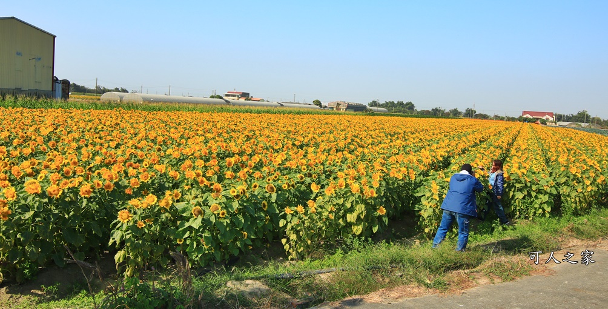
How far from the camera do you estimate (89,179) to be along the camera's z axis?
5.79 m

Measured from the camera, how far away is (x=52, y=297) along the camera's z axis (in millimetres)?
4668

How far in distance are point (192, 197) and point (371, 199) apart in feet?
7.67

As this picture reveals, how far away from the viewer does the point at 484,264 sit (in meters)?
5.84

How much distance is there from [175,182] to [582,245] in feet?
19.2

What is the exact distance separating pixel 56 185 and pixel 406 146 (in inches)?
383

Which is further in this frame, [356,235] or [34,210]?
[356,235]

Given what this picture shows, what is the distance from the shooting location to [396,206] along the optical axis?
7.73 m

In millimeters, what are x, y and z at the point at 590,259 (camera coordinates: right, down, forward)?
(3649, 1329, 6180)

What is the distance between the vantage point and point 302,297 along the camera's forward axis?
4.54 meters

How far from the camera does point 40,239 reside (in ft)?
15.5

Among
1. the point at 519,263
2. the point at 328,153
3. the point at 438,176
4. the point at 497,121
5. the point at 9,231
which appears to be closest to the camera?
the point at 9,231

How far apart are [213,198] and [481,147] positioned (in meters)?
10.3

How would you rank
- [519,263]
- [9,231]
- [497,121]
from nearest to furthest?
[9,231], [519,263], [497,121]

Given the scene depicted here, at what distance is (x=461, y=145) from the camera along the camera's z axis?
13.3m

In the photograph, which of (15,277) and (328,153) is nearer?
(15,277)

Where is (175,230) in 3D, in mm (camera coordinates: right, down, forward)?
(-1382, 820, 5238)

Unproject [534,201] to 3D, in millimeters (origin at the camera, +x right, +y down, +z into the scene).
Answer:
(4078, 831, 8594)

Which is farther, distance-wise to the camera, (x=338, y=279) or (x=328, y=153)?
(x=328, y=153)

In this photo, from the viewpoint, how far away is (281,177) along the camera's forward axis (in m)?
6.94

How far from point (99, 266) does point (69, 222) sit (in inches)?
33.0

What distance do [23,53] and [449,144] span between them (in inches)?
1089

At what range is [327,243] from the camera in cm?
636
